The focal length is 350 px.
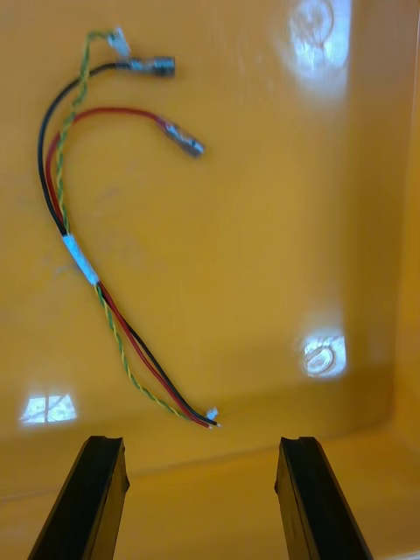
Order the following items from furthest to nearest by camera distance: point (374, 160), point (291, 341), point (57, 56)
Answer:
point (291, 341) → point (374, 160) → point (57, 56)

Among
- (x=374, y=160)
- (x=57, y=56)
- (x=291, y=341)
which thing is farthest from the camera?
(x=291, y=341)

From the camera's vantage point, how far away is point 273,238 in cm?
16.2

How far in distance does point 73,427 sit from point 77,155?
136 mm

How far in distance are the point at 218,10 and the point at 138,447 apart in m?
0.209

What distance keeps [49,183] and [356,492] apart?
0.208m

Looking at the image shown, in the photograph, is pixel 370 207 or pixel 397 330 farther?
pixel 397 330

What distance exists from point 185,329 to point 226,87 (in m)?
0.109

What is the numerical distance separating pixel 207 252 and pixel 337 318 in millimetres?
79

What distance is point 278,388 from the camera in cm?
19.0

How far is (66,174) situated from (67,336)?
74 millimetres

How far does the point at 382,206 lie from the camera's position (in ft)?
0.540

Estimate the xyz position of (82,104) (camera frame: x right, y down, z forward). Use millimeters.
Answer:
(-47, -69, 135)

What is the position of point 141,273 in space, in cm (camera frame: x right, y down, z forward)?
(-2.8, -0.3, 15.9)

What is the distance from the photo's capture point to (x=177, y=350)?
0.571 feet

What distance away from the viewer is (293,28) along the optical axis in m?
0.136

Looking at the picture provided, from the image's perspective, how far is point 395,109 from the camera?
15.1 centimetres

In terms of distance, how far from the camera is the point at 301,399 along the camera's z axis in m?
0.194

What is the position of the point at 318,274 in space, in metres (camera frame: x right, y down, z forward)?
(0.057, -0.003, 0.171)

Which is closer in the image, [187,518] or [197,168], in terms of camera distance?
[197,168]

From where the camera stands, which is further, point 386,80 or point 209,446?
point 209,446

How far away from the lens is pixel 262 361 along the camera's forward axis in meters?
0.183

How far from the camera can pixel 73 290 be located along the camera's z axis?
158mm
